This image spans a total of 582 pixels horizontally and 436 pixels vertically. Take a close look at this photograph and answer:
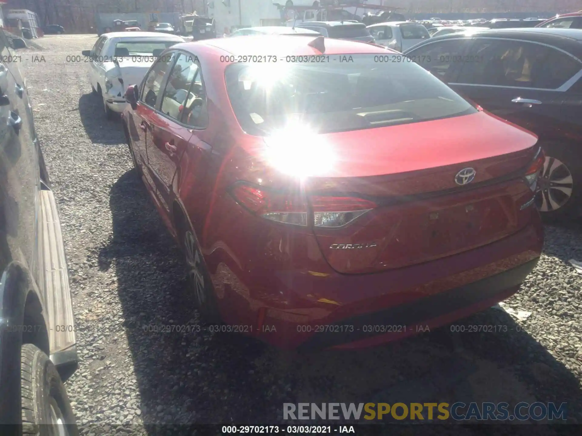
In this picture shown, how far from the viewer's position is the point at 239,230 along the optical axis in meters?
2.07

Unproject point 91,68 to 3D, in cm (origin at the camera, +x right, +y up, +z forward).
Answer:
(-459, 343, 1030)

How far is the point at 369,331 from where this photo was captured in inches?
80.8

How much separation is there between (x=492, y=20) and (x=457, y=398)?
22.7 meters

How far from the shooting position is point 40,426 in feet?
4.56

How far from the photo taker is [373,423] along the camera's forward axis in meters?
2.24

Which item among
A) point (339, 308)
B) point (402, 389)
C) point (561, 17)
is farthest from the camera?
point (561, 17)

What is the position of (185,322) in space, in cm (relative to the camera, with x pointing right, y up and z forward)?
(-69, -68, 293)

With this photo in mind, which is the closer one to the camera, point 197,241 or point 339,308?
point 339,308

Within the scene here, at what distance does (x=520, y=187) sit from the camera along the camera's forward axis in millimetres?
2234

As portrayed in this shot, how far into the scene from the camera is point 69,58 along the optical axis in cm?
1822

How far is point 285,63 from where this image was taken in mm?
2855

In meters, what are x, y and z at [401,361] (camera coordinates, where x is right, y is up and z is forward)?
(0.64, -0.83, 2.60)

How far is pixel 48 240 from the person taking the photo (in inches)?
107

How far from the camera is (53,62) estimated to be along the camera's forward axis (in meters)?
19.5

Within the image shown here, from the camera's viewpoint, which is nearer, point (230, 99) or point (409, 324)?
point (409, 324)

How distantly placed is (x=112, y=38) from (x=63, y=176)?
15.0 feet

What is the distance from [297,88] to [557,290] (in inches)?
90.7

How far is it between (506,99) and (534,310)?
219 centimetres

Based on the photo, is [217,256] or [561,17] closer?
[217,256]

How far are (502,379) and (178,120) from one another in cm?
253

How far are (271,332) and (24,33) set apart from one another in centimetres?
1799

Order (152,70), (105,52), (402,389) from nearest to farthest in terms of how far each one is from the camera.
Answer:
1. (402,389)
2. (152,70)
3. (105,52)
